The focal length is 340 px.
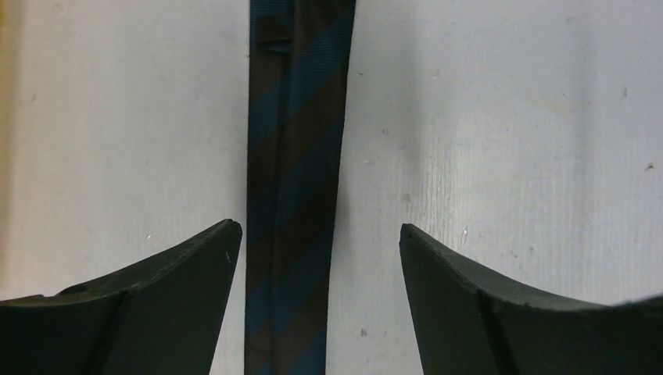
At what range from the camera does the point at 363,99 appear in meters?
0.21

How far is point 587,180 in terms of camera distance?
0.21 m

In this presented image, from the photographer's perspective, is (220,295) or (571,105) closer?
(220,295)

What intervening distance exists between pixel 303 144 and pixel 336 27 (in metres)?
0.07

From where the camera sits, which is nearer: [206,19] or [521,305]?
[521,305]

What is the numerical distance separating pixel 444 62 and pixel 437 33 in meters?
0.02

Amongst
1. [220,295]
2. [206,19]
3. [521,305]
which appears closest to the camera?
[521,305]

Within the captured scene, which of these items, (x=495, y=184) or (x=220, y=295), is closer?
(x=220, y=295)

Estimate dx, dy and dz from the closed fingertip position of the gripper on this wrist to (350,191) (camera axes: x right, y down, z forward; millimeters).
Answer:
(18, -17, 64)

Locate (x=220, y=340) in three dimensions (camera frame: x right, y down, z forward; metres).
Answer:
(-0.073, 0.098, 0.223)

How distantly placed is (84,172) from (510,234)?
0.898ft

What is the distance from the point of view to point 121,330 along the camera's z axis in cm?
6.7

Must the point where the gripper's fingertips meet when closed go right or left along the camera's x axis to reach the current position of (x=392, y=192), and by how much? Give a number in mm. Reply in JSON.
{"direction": "right", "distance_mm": 44}

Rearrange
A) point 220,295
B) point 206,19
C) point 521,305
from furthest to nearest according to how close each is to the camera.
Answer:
point 206,19 → point 220,295 → point 521,305

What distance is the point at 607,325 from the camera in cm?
4.1

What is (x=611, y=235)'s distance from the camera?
0.22 meters

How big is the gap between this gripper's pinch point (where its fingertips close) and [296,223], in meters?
0.06

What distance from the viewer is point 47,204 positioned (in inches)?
8.37

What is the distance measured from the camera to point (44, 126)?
8.17 inches

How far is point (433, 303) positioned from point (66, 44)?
0.25 m

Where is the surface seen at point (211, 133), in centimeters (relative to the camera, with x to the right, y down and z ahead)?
(-7.3, -3.6, 20.9)

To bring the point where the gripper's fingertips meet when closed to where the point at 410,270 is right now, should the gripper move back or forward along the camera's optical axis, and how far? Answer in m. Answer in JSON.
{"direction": "back", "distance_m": 0.019}

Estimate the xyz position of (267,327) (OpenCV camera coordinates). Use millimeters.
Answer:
(-41, 89, 221)

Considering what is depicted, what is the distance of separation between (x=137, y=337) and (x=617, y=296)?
279mm

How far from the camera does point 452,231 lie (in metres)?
0.22

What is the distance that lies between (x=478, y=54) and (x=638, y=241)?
0.528 feet

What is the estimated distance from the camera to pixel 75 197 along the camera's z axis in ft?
0.70
